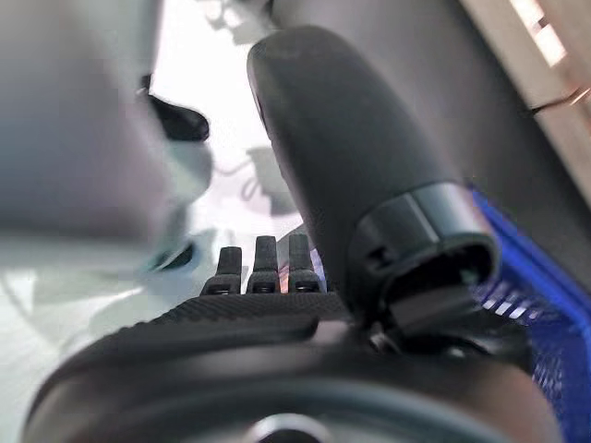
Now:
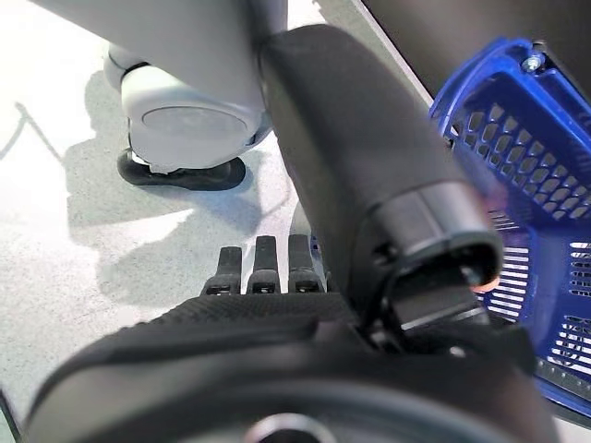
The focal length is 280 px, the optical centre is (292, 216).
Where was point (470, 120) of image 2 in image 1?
hidden
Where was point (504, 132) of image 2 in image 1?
hidden
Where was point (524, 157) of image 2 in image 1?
hidden
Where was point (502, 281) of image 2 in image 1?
hidden
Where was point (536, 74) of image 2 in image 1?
hidden
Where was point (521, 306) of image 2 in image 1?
hidden
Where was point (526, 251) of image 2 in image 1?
hidden
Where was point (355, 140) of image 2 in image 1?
on the gripper
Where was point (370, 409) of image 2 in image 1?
on the gripper
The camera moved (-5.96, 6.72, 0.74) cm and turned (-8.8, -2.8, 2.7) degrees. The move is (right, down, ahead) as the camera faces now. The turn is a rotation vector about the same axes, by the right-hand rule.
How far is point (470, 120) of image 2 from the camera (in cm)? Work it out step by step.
Match in image 1: hidden, so can't triangulate
Estimated depth: about 36.2 cm
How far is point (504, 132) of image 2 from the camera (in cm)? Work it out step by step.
Match in image 1: hidden, so can't triangulate
Estimated depth: about 36.0 cm
